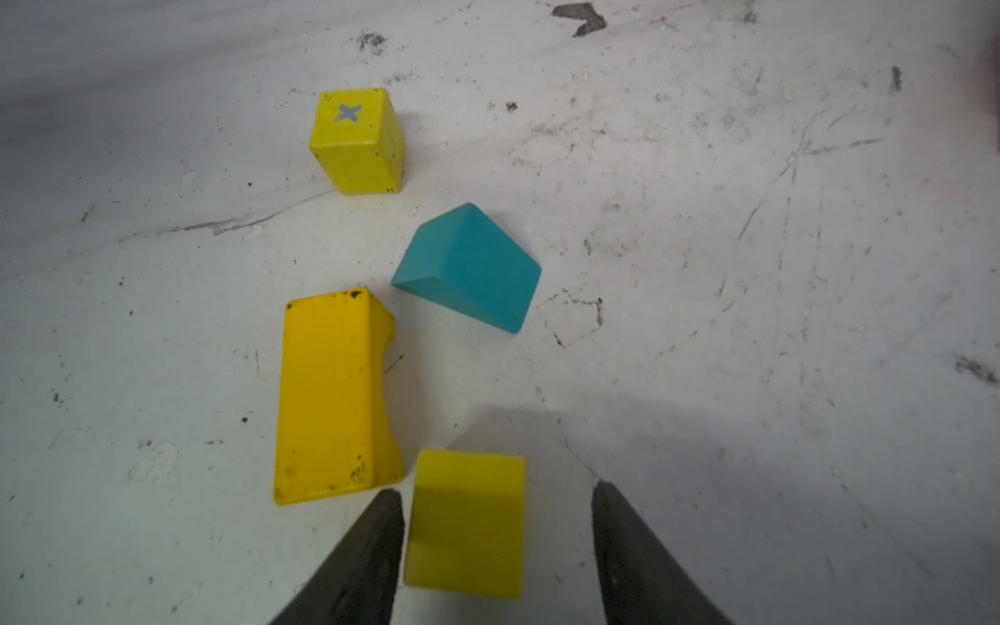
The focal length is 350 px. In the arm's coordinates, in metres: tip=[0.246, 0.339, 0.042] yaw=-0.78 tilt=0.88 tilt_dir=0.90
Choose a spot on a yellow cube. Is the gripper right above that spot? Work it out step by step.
Yellow cube: at (466, 517)
Going straight down, the gripper lands at: (489, 502)
Error right in the picture ≈ -0.006 m
Error up in the picture ≈ -0.004 m
Picture right, in the arm's axes = (cos(yaw), sin(yaw)) = (cos(-0.78), sin(-0.78)) = (0.711, -0.703)
Picture up, in the arm's axes = (-sin(yaw), cos(yaw)) = (0.703, 0.711)
Move = error right × picture right + error up × picture up = -0.006 × (0.711, -0.703) + (-0.004) × (0.703, 0.711) = (-0.007, 0.001) m
New position = tip + move = (0.246, 0.339) + (-0.007, 0.001) = (0.239, 0.340) m
Distance to move = √((-0.007)² + 0.001²) = 0.007 m
Lined up (within 0.02 m)? 0.007 < 0.02, so yes
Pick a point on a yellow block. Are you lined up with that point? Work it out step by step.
Yellow block: at (338, 452)
Going straight down, the gripper lands at: (489, 502)
Error right in the picture ≈ -0.043 m
Error up in the picture ≈ 0.012 m
Picture right, in the arm's axes = (cos(yaw), sin(yaw)) = (cos(-0.78), sin(-0.78)) = (0.711, -0.703)
Picture up, in the arm's axes = (-sin(yaw), cos(yaw)) = (0.703, 0.711)
Move = error right × picture right + error up × picture up = -0.043 × (0.711, -0.703) + 0.012 × (0.703, 0.711) = (-0.022, 0.039) m
New position = tip + move = (0.246, 0.339) + (-0.022, 0.039) = (0.224, 0.378) m
Distance to move = √((-0.022)² + 0.039²) = 0.045 m
Lined up (within 0.02 m)? 0.045 ≥ 0.02, so no
